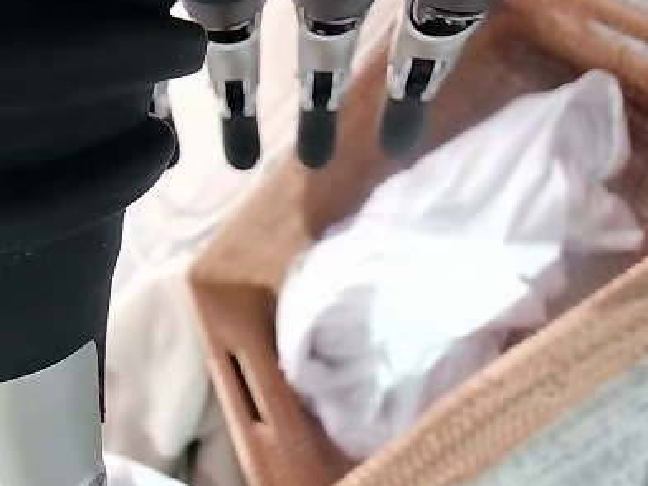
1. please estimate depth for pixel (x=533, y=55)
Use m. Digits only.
0.442
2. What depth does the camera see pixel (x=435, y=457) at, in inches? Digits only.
12.0
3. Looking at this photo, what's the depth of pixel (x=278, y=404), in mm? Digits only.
412
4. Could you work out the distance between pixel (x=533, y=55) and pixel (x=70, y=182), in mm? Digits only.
449
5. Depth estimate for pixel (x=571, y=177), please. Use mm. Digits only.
351
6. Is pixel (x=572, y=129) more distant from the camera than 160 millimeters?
yep
